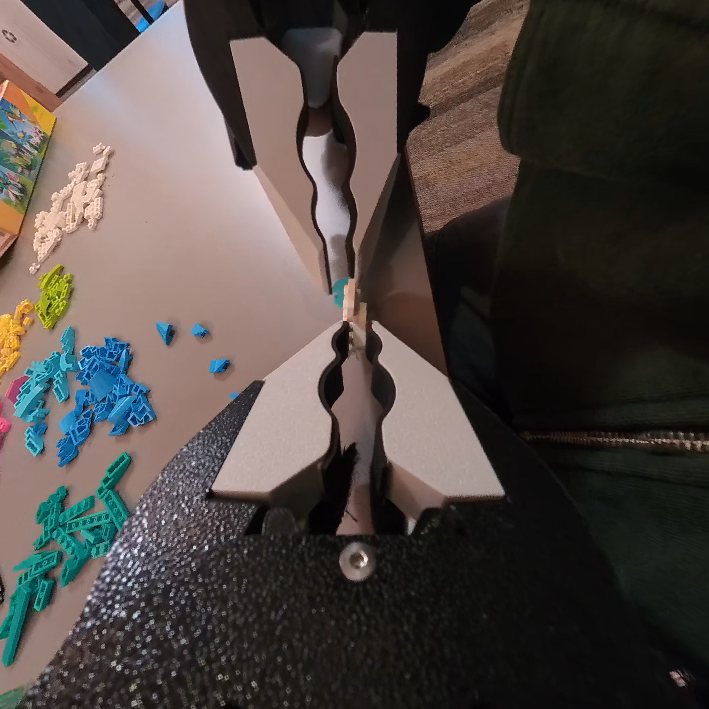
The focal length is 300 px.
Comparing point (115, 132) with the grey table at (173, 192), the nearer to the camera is the grey table at (173, 192).
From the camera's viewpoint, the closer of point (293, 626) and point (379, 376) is point (293, 626).
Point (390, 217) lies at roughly seventeen centimetres from the camera.
